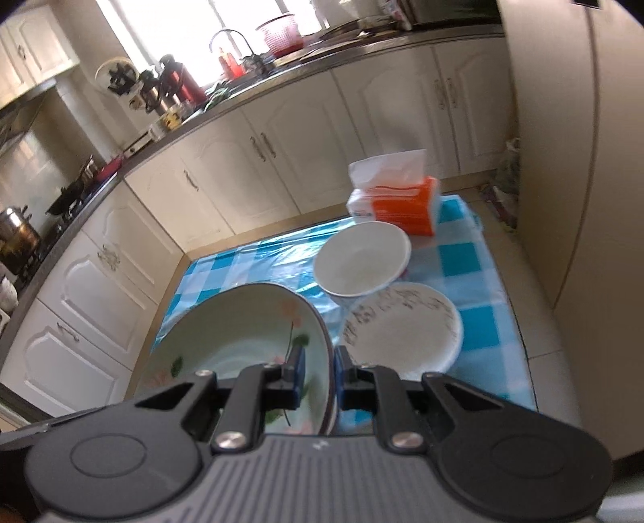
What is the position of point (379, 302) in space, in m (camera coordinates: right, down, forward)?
(0.058, 0.022, 0.300)

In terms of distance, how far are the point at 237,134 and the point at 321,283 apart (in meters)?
0.973

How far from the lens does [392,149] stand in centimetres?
106.8

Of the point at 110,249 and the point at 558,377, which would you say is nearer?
the point at 558,377

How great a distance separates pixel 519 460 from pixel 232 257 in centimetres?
54.6

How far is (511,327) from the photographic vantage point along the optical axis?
0.265 metres

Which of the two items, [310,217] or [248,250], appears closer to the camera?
[248,250]

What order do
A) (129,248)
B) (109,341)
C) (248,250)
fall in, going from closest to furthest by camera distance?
(248,250) < (109,341) < (129,248)

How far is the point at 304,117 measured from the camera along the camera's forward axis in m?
0.992

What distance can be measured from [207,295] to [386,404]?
0.475 meters

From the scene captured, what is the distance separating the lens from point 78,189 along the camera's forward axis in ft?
3.554

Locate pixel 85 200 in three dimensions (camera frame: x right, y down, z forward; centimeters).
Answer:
(-114.3, -38.4, 107.1)

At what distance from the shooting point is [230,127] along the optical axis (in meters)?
1.025

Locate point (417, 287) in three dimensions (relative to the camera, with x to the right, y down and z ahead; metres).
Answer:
(0.092, 0.007, 0.281)

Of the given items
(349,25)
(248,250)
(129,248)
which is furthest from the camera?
(129,248)

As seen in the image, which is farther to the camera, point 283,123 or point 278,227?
point 278,227

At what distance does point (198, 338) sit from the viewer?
0.180 m

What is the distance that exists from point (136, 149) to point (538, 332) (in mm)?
1905

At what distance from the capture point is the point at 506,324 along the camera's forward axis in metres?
0.270

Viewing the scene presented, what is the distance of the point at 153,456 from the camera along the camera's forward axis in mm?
43

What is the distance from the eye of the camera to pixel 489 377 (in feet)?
0.805

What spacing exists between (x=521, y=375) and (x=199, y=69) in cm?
183.6

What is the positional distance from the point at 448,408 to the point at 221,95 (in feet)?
3.958
